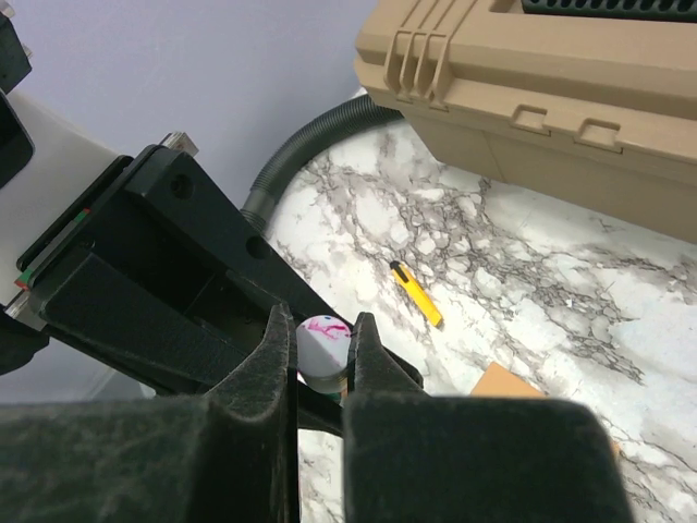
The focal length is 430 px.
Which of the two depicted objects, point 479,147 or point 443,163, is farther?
point 443,163

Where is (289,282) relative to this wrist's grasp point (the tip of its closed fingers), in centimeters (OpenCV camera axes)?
(-1.7, -1.3, 0.6)

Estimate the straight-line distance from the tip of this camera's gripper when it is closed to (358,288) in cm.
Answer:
40.2

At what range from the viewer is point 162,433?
34 millimetres

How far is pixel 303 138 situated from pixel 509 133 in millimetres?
395

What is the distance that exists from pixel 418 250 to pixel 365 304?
0.311 feet

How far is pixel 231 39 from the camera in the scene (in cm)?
58.4

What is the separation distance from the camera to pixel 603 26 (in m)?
0.264

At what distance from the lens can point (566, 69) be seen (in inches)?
10.74

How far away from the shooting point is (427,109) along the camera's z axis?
14.89 inches

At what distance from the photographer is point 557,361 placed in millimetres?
404

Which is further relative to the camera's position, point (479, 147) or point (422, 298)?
point (422, 298)

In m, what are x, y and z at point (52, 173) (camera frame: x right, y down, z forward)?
(-0.091, -0.028, 0.128)

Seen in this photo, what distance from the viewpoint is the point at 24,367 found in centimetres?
68.1

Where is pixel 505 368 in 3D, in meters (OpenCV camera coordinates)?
(0.153, 0.104, 0.424)

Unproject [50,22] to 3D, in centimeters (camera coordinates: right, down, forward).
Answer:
(-33.5, -26.9, 46.9)

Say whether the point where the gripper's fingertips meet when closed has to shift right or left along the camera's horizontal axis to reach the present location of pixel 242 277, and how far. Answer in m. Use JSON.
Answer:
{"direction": "left", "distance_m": 0.032}

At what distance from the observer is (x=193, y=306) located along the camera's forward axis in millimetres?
163

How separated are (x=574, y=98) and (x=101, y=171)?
28.7 centimetres

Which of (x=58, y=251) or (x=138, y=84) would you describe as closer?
(x=58, y=251)

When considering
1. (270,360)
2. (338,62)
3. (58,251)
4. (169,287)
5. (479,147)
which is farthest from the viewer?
(338,62)

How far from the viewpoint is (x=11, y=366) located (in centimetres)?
22.6

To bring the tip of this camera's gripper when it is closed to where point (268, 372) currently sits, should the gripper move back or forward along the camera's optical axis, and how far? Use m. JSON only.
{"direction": "back", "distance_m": 0.058}

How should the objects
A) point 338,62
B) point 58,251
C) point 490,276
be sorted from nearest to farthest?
point 58,251, point 490,276, point 338,62

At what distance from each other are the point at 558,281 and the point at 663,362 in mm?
112

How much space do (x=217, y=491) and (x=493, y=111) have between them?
0.331 meters

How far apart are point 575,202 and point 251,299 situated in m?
0.392
